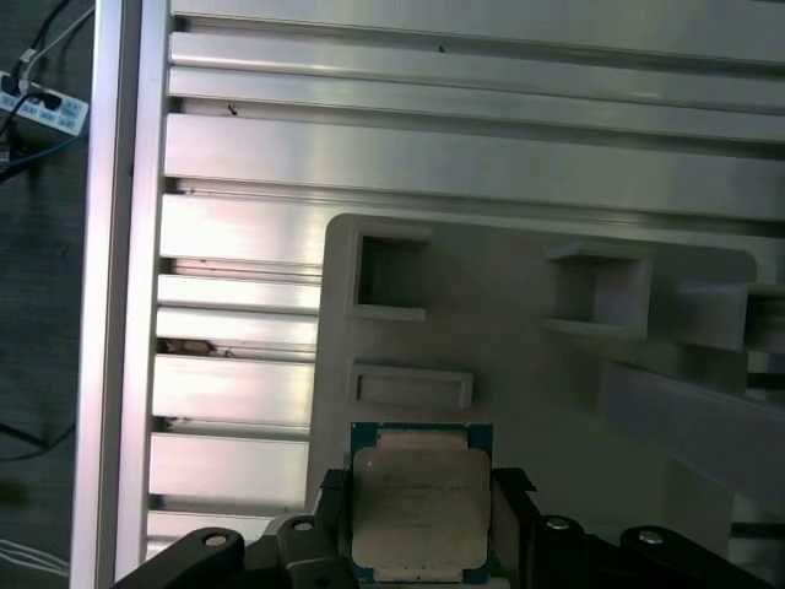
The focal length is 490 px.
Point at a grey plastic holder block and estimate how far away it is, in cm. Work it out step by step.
Location: (390, 385)
Endpoints: (350, 382), (471, 392)
Apparent span = √((471 - 350)² + (392 - 382)²) = 121 px
True span ≈ 5.6 cm
Depth = focal length × true span / apparent span = 490 × 5.6 / 121 = 22.7 cm
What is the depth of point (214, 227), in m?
0.239
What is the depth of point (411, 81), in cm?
24.1
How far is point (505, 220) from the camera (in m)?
0.244
